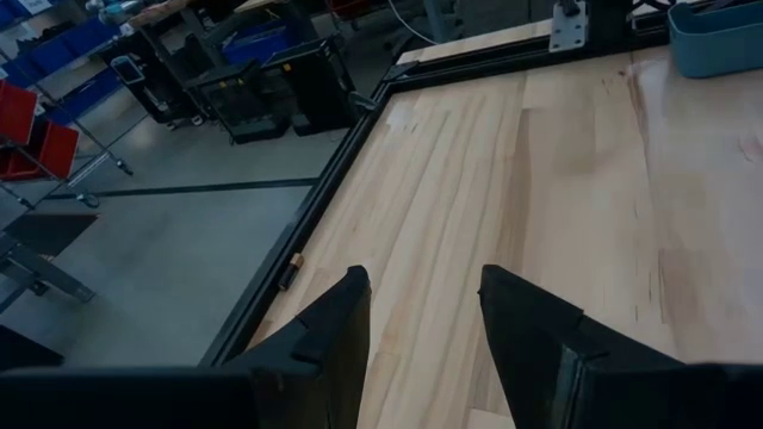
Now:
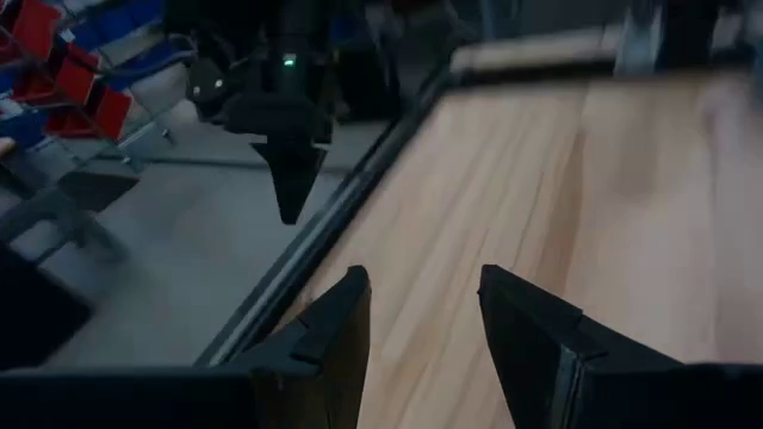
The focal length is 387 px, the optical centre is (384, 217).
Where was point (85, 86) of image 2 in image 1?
[25, 125]
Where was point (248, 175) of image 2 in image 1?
[211, 198]
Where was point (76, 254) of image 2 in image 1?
[37, 303]
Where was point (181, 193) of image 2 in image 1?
[144, 224]
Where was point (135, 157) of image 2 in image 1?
[89, 193]
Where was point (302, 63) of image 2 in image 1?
moved
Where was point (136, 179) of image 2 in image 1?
[94, 215]
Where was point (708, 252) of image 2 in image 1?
[648, 215]
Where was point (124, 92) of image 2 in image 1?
[70, 126]
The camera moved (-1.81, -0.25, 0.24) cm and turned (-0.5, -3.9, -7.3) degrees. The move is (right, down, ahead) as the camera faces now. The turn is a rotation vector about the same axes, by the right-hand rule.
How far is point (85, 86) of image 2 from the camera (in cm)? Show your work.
Same point in image 1: (25, 125)
Lens distortion: small
With the camera's turn undone = (25, 125) rotated by (0.5, 3.9, 7.3) degrees = (84, 86)
Parallax in x = 84 - 85 = -1 px, too small to triangulate
Depth: about 297.1 cm
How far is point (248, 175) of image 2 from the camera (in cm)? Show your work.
Same point in image 1: (211, 198)
Lens distortion: small
With the camera's turn undone = (211, 198) rotated by (0.5, 3.9, 7.3) degrees = (245, 176)
Parallax in x = 245 - 248 = -3 px, too small to triangulate
Depth: about 263.2 cm
